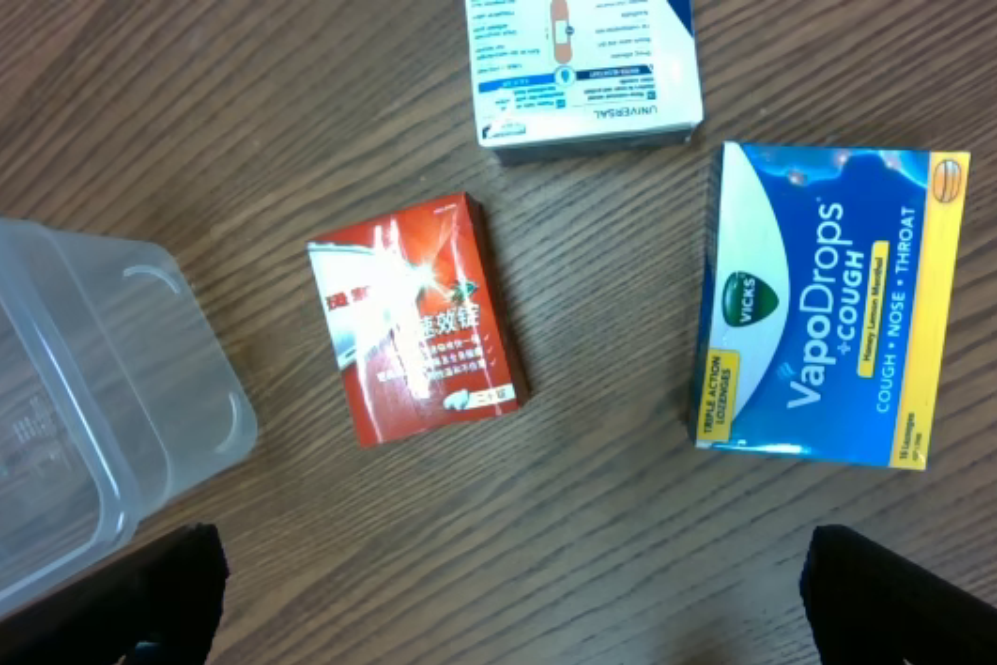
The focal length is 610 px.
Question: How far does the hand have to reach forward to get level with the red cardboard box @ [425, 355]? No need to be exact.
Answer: 14cm.

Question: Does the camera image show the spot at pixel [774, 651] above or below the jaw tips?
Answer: Below.

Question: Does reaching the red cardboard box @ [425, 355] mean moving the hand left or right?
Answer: Left.

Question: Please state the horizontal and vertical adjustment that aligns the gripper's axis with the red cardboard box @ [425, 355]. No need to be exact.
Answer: 3cm to the left and 4cm down.

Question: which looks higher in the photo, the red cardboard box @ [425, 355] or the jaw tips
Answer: The red cardboard box @ [425, 355].

